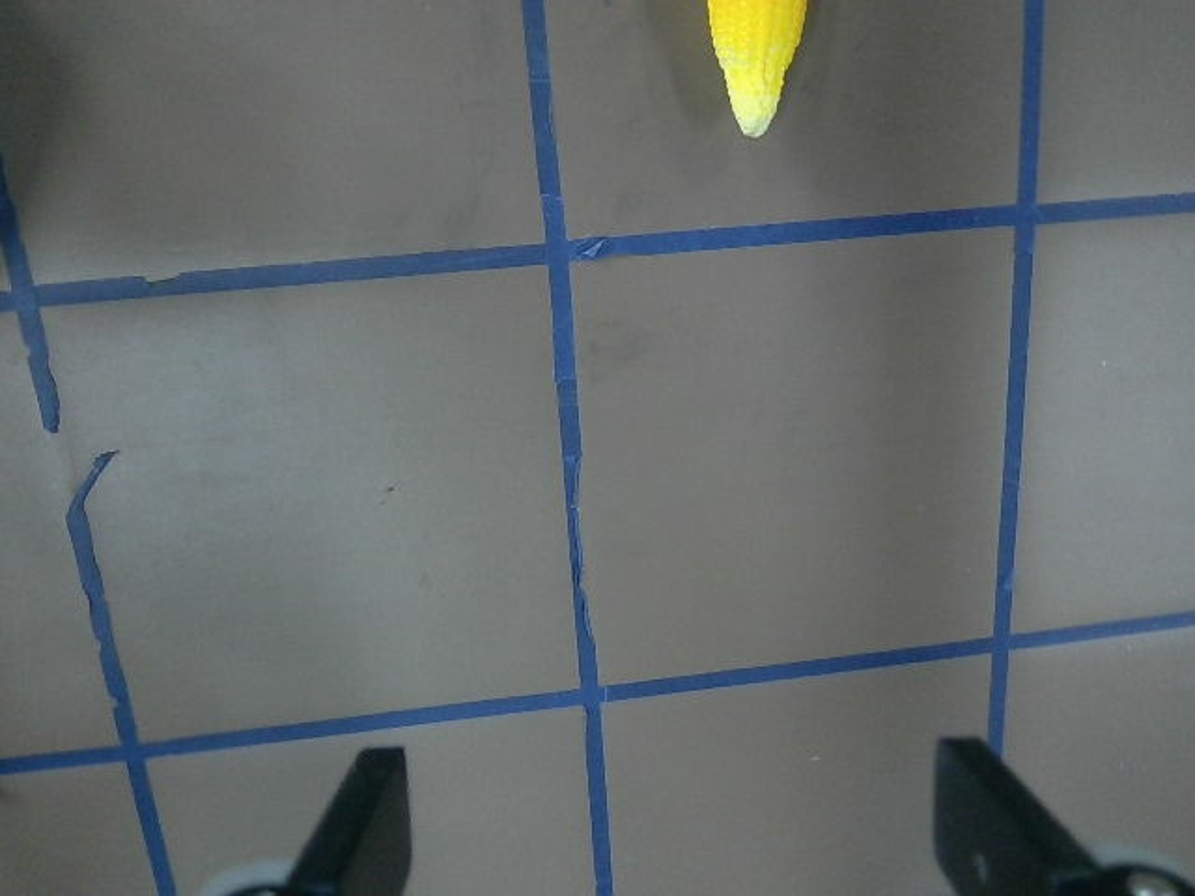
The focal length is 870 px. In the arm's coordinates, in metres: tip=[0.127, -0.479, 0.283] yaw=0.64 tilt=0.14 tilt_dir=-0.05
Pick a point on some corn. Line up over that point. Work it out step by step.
Corn: at (757, 32)
Where the gripper would land: (565, 457)
Offset right in the picture ≈ 0.084 m
Offset up in the picture ≈ 0.188 m
Picture right, in the arm's axes = (cos(yaw), sin(yaw)) = (cos(0.64), sin(0.64)) = (0.802, 0.597)
Picture up, in the arm's axes = (-sin(yaw), cos(yaw)) = (-0.597, 0.802)
Move = offset right × picture right + offset up × picture up = 0.084 × (0.802, 0.597) + 0.188 × (-0.597, 0.802) = (-0.045, 0.201) m
Goal = tip + move = (0.127, -0.479) + (-0.045, 0.201) = (0.082, -0.278) m
Length of the move = √((-0.045)² + 0.201²) = 0.206 m
Lined up before moving (within 0.02 m)? 0.206 ≥ 0.02, so no
